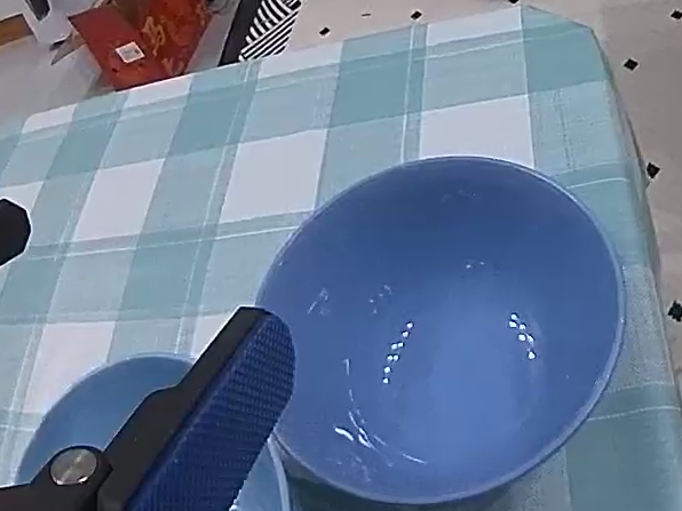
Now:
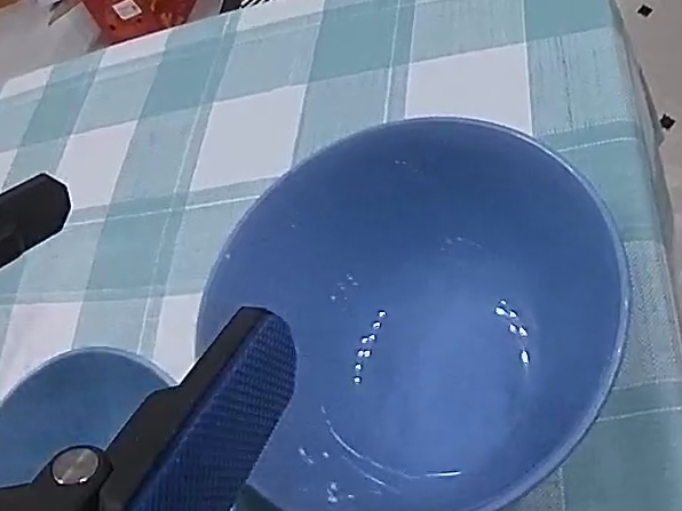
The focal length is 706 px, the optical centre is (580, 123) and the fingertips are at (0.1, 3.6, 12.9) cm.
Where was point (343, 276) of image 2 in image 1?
[372, 295]
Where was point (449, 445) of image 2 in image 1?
[465, 431]
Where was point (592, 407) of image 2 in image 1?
[592, 398]
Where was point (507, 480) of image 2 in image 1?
[518, 458]
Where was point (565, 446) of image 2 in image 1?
[569, 428]
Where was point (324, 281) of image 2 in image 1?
[353, 300]
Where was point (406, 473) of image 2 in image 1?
[428, 456]
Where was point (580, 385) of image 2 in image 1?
[582, 383]
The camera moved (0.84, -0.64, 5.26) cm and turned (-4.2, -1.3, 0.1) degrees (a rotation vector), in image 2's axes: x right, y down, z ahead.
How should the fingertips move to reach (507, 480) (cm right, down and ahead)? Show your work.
Match in image 1: (518, 458)
Lens distortion: large, but it mostly cancels out here
With the camera's turn undone = (518, 458) rotated by (4.2, 1.3, -0.1) degrees = (536, 396)
Disparity in y = 396 − 480 = -84 px
Pixels from centre = 396 − 123 = 273 px
Depth = (focal length × move down − pixels from centre × move ahead) / disparity = (706 × (-0.64) − 273 × 5.26) / (-84) = (-451.84 − 1435.98) / (-84) = -1887.82 / (-84) = 22.5 cm
Right of the camera ≈ -2.6 cm
Down from the camera ≈ 12.6 cm
Offset = (right, down, depth) − fingertips = (-2.6, 12.6, 22.5) − (0.1, 3.6, 12.9) = (-2.7, 9.0, 9.6) cm
Between the fingers? no
